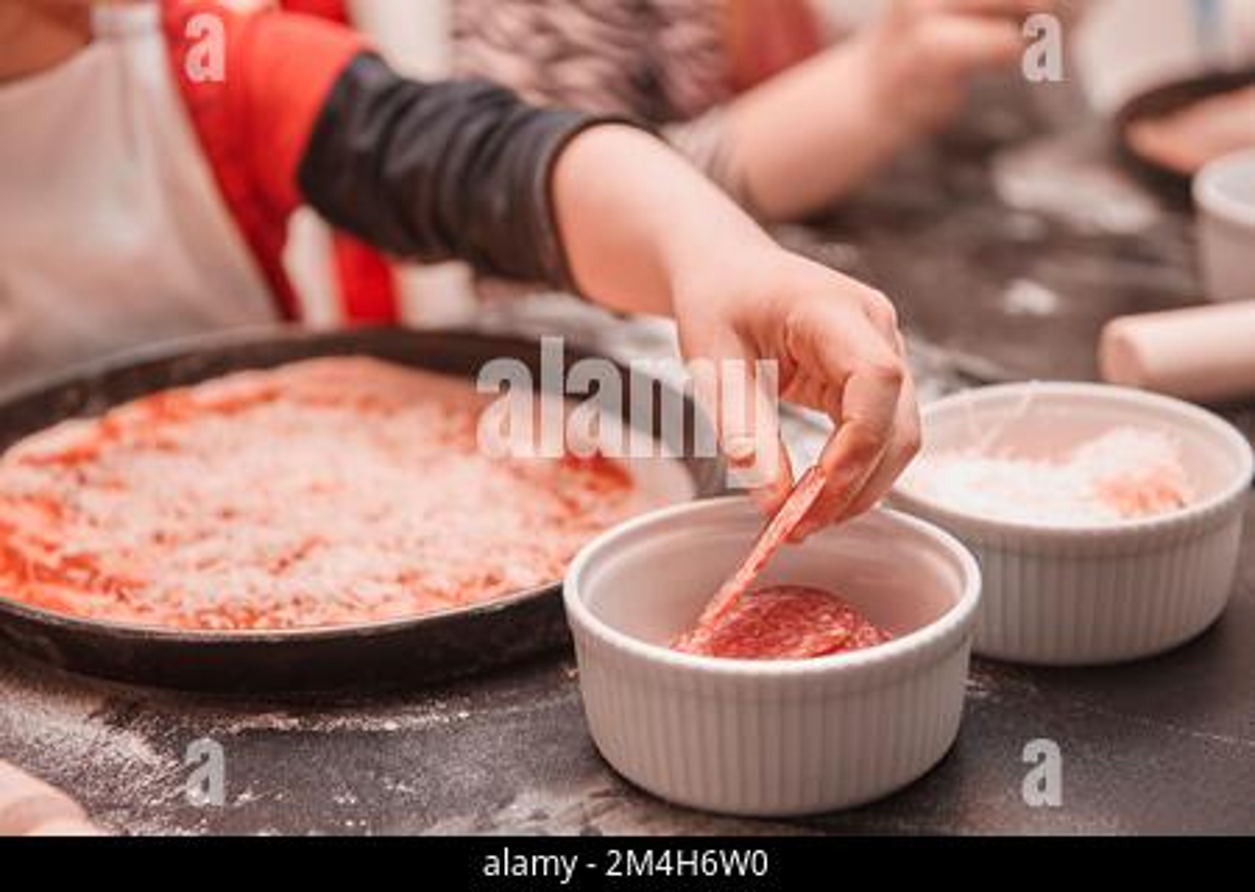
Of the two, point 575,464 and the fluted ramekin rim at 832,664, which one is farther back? The more distant is point 575,464.
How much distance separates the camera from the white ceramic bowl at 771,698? Estimated at 0.659 m.
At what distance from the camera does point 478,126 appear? Roughly 0.946 m from the viewpoint.
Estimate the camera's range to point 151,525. About 0.842 m.
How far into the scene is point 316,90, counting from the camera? About 0.985 m.
